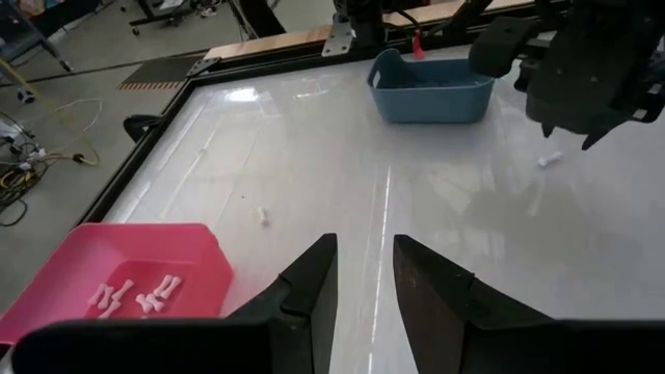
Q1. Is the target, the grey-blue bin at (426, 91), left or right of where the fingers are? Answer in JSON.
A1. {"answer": "right"}

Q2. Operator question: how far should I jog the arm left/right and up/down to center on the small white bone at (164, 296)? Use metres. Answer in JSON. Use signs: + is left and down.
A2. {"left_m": 0.191, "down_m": 0.170}

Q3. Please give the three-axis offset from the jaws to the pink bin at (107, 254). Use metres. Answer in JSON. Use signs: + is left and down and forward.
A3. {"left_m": 0.279, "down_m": 0.149, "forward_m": 0.245}

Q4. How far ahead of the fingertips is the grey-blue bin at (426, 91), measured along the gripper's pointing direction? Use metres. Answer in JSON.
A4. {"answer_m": 0.309}

